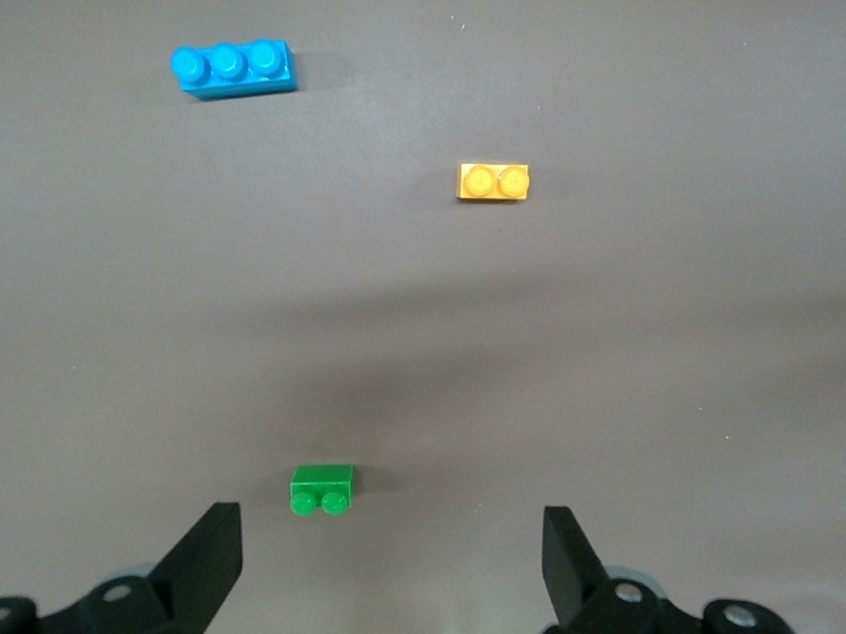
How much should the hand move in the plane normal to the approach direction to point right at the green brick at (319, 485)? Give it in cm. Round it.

left: 10 cm and down: 14 cm

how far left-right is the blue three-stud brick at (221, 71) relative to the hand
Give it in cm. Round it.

left: 16 cm

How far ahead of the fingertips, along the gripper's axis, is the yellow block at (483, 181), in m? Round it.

0.31 m

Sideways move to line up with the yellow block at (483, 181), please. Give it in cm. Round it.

right: 6 cm

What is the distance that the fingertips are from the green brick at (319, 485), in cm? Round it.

41 cm

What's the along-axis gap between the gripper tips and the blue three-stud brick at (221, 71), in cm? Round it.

27 cm

